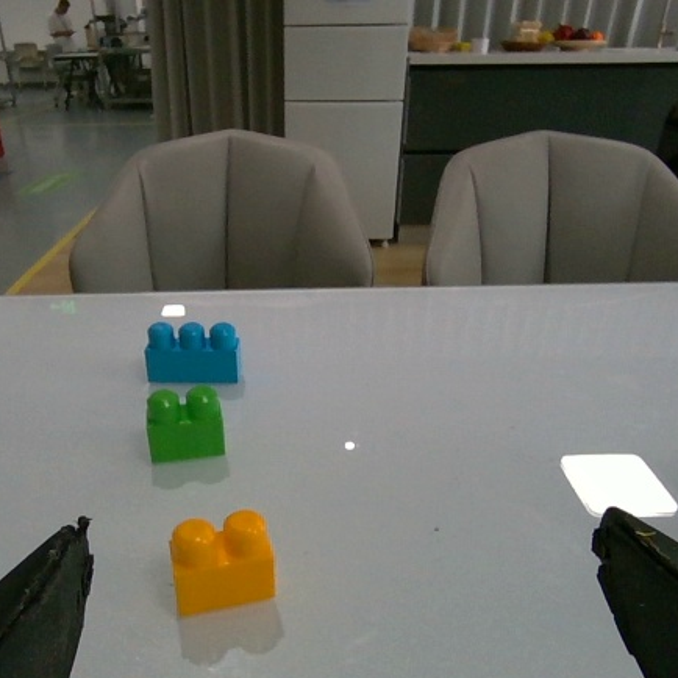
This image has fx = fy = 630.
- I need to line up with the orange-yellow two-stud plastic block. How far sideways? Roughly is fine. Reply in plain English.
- I'd say 37 mm left.
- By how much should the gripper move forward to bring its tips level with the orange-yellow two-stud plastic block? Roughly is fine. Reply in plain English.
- 198 mm.
